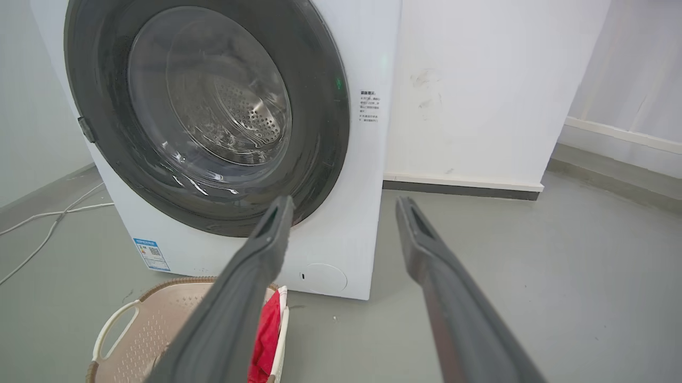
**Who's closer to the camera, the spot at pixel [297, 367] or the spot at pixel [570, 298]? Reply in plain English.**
The spot at pixel [297, 367], by the look of it.

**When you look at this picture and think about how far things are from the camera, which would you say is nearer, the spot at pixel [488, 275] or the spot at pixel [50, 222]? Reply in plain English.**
Closer: the spot at pixel [488, 275]

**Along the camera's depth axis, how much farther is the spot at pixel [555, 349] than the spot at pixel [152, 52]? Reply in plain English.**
The spot at pixel [555, 349] sits 120 millimetres further back.

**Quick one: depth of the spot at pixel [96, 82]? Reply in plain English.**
The camera is 434 millimetres from the spot at pixel [96, 82].

